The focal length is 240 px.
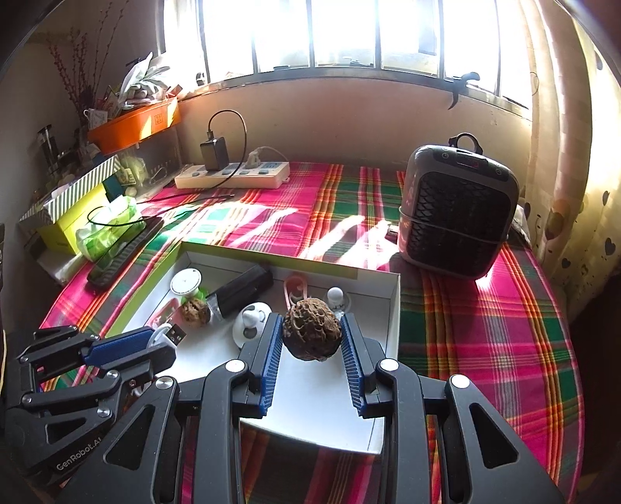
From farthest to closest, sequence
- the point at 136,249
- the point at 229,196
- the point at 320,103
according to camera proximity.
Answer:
the point at 320,103, the point at 229,196, the point at 136,249

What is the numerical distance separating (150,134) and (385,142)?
53.6 cm

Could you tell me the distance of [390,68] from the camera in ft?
1.173

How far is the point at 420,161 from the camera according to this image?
18.2cm

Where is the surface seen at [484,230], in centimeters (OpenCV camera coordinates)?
(16.0, -2.7, 17.4)

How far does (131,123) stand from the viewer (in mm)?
348

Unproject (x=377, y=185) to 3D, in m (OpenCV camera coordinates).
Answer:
(0.123, -0.133, 0.402)

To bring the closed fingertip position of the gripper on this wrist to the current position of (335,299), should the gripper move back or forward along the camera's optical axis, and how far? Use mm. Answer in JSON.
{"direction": "forward", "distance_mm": 59}

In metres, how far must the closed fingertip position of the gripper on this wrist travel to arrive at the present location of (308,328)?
0.028

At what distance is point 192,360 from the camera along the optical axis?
0.585 ft

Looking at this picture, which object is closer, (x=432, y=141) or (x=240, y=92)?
(x=432, y=141)

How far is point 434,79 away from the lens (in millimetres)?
329

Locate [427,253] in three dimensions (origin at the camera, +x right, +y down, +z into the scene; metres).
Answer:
(0.120, -0.007, 0.221)

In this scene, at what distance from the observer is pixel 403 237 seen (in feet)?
0.769

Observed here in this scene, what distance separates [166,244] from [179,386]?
0.295 meters

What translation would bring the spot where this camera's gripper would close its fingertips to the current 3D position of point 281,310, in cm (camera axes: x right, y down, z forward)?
(-2.6, 1.0, 8.6)

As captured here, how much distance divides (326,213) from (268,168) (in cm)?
17.1

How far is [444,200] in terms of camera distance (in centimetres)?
18.2

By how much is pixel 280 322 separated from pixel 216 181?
0.397m

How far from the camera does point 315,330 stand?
101 millimetres

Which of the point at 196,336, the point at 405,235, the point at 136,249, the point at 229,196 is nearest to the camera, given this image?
the point at 196,336

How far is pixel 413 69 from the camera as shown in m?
0.348

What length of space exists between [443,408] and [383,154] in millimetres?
511

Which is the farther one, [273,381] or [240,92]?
[240,92]

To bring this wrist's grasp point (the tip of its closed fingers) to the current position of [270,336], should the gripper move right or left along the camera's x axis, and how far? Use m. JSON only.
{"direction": "left", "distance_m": 0.017}

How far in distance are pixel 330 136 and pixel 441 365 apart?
48.3cm

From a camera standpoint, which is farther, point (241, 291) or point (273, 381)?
point (241, 291)
